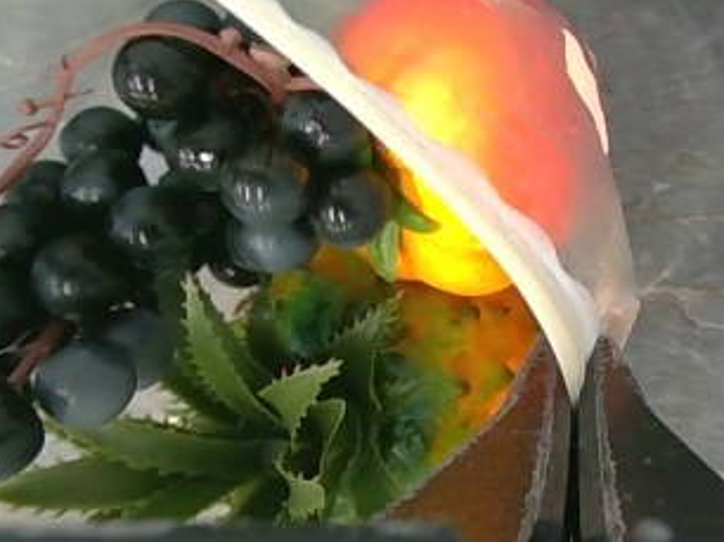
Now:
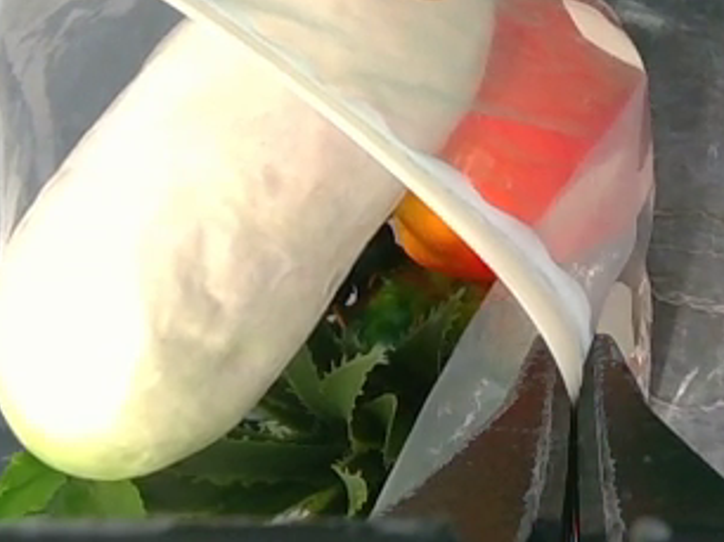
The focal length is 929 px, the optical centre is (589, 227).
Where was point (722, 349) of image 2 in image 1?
hidden
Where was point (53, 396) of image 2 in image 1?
out of view
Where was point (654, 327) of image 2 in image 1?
hidden
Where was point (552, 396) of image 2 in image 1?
on the gripper
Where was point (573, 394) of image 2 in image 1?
on the gripper
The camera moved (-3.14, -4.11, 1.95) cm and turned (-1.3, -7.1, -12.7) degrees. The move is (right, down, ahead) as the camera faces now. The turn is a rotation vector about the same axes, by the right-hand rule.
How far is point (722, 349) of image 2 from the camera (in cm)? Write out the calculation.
Match in image 1: hidden, so can't triangulate
Depth by eye ≈ 33.8 cm
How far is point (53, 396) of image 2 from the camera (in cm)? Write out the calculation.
Match in image 1: out of view, so can't triangulate
Depth by eye ≈ 15.6 cm
